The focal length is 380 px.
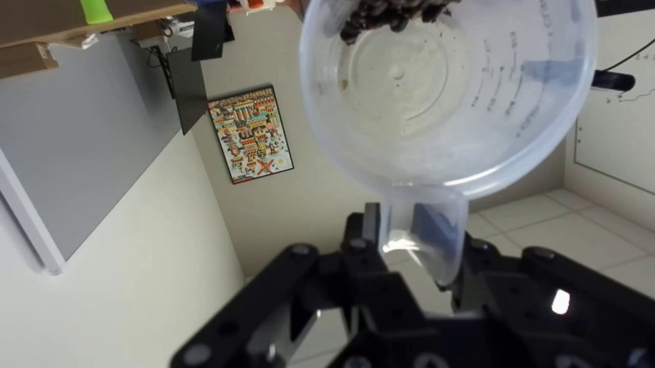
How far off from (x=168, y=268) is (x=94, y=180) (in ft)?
2.60

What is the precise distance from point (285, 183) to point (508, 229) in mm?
2464

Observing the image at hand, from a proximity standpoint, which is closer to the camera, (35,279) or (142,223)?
(35,279)

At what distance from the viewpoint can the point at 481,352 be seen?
8.6 centimetres

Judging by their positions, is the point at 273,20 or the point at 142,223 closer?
the point at 142,223

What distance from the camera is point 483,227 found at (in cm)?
422.0

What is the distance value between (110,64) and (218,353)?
2.40 metres

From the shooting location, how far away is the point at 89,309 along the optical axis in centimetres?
142.8

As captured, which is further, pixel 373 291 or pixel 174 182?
pixel 174 182

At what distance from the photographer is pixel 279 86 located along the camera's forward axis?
12.050 ft

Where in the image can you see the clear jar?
(410, 123)

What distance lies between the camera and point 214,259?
3.29 meters

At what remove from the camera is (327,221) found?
436.2cm

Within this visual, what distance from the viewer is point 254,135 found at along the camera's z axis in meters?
3.81

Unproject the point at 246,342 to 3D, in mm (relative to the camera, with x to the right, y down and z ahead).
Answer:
(-18, 36, 85)

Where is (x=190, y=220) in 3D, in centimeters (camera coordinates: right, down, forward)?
(-103.9, 27.9, 285.6)

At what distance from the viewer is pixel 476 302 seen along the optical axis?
0.11 m

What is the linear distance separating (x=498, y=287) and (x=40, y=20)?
3.148ft
